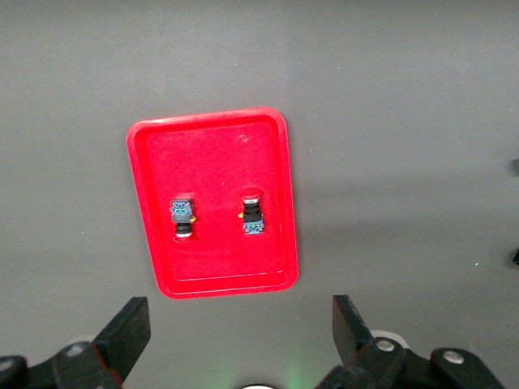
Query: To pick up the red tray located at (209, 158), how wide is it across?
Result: Approx. 26.7 cm.
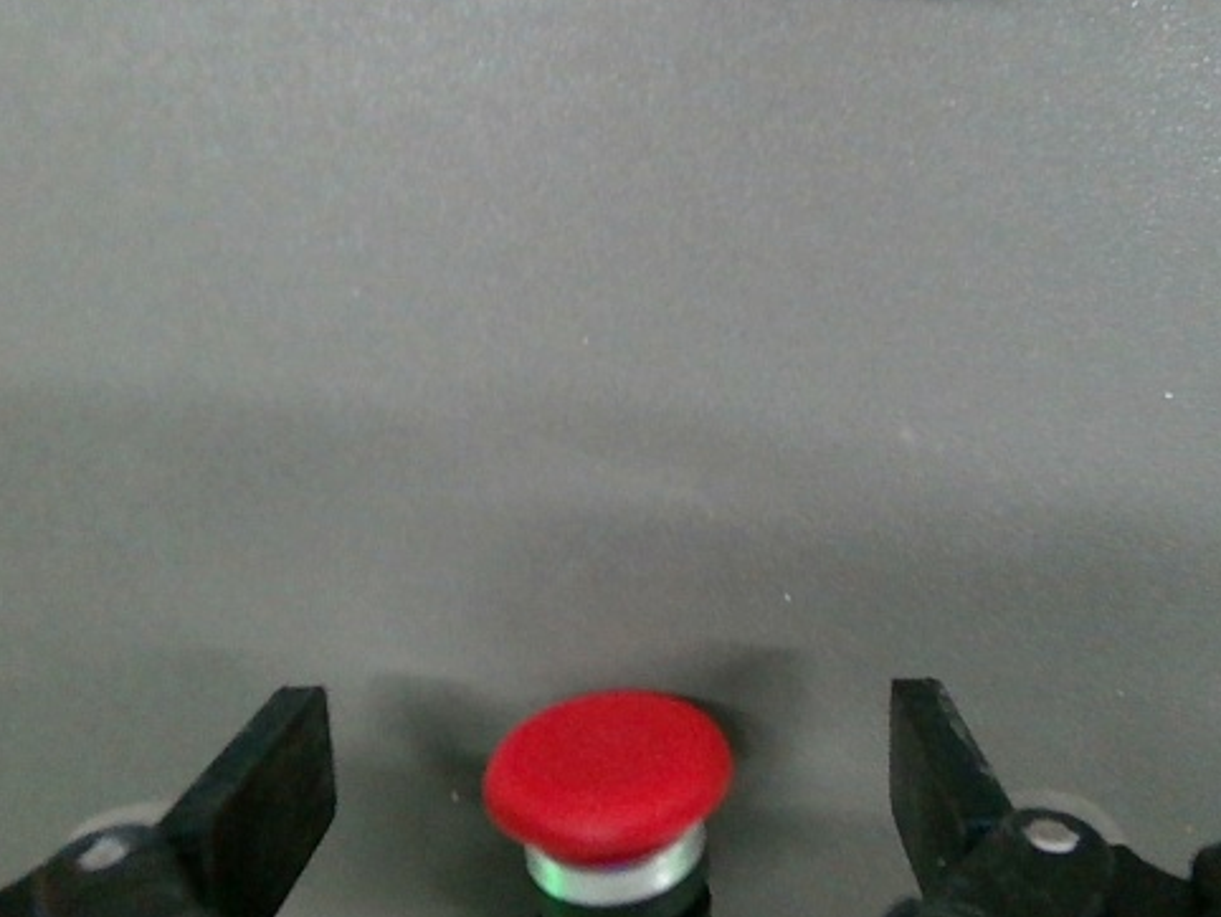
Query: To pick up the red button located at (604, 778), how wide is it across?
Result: Approx. 3.8 cm.
